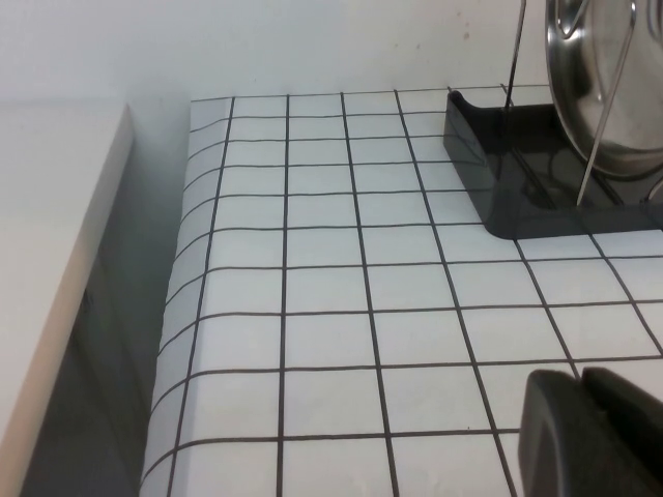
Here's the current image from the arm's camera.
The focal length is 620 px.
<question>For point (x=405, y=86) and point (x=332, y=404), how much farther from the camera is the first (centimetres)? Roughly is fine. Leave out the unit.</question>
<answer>29</answer>
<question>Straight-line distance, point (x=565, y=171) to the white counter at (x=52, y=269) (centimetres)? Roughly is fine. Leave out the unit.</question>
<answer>40</answer>
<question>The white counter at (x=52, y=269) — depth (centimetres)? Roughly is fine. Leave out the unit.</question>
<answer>42</answer>
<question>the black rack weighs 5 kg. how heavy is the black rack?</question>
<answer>5 kg</answer>
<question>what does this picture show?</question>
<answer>a mostly empty white tiled countertop with a black dish rack at the back right, holding something round and metallic.</answer>
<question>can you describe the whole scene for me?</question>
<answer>a white tiled counter with dark grout lines runs back to a pale wall. a black rack with thin metal wires stands at the back right, holding a shiny round metal item. there's a plain pale surface along the left edge and a dark gripper part in the bottom right corner.</answer>
